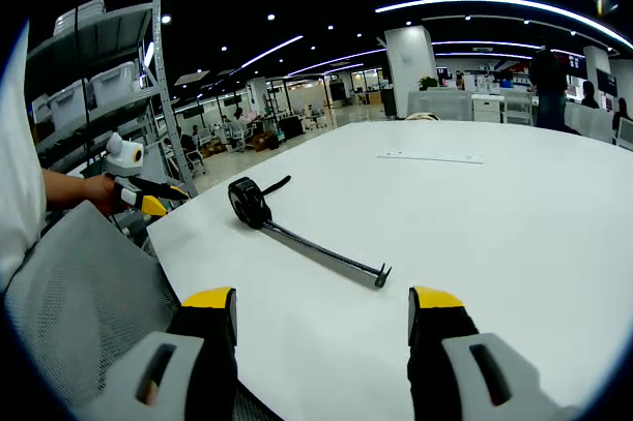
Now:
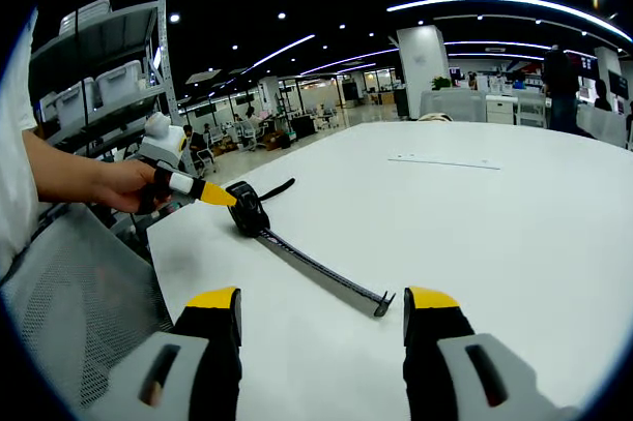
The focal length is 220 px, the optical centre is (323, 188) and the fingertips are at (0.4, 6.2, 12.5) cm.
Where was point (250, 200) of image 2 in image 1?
[254, 194]
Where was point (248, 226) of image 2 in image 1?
[251, 218]
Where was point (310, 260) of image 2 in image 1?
[313, 246]
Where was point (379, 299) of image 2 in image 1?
[378, 272]
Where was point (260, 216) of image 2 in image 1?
[262, 210]
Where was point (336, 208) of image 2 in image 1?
[332, 201]
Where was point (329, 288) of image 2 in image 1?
[332, 268]
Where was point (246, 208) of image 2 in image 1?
[249, 202]
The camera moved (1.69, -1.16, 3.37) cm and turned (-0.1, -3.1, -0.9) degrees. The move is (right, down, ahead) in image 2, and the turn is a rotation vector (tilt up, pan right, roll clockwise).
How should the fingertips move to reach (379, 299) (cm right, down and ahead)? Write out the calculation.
In image 1: (378, 272)
Lens distortion: too large to triangulate
Depth ≈ 17.4 cm
Right of the camera ≈ 5.0 cm
Down from the camera ≈ 10.0 cm
From the fingertips = (right, down, depth) - fingertips = (5.0, 10.0, 17.4) - (0.4, 6.2, 12.5) = (4.6, 3.8, 4.9) cm
Between the fingers? no
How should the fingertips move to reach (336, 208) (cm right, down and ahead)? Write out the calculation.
In image 1: (332, 201)
Lens distortion: small
Without the rotation = (332, 201) rotated by (0.1, 3.1, 0.9) degrees = (344, 201)
Disparity in x = 344 - 336 = 8 px, too small to triangulate
Depth ≈ 38.6 cm
Right of the camera = (x - centre x) · depth / focal length = (336 - 323) · 38.6 / 220 = 2.3 cm
Down from the camera = (y - centre y) · depth / focal length = (208 - 188) · 38.6 / 220 = 3.5 cm
From the fingertips = (right, down, depth) - fingertips = (2.3, 3.5, 38.6) - (0.4, 6.2, 12.5) = (1.9, -2.7, 26.1) cm
Between the fingers? no
